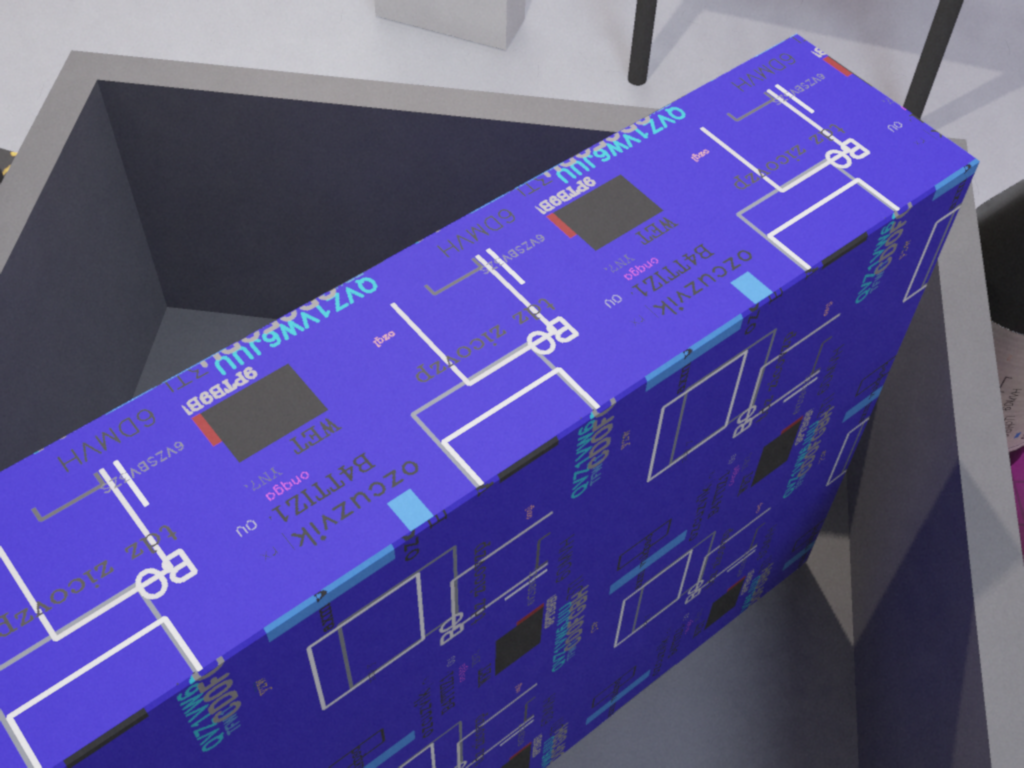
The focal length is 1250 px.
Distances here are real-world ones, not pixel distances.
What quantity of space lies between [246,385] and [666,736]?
0.726 ft

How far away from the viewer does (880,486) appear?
1.361ft

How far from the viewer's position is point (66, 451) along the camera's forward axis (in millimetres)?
237

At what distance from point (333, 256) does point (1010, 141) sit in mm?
1504

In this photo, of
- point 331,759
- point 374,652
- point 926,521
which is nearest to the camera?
point 374,652

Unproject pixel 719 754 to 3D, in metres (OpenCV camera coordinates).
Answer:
(0.067, 0.119, 0.403)

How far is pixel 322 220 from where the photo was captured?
45.8 centimetres

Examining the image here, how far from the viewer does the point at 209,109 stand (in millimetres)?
421

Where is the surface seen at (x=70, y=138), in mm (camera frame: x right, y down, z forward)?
(-142, -79, 401)

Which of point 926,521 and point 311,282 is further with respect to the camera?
point 311,282

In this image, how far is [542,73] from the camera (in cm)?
180.4

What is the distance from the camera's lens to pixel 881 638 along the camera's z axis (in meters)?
0.391

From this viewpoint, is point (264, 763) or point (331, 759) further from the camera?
point (331, 759)

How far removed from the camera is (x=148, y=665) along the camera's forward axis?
0.694 ft

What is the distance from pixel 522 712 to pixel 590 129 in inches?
7.30

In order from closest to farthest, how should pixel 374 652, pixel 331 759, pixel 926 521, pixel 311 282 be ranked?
pixel 374 652, pixel 331 759, pixel 926 521, pixel 311 282

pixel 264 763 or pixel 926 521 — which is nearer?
pixel 264 763

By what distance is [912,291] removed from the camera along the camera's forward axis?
322mm

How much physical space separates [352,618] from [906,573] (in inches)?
7.91

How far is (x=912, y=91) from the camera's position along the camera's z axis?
1664mm

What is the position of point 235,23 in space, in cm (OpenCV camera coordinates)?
(-41.0, -53.5, 185.8)

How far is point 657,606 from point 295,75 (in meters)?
0.211

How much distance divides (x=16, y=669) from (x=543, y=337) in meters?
0.116
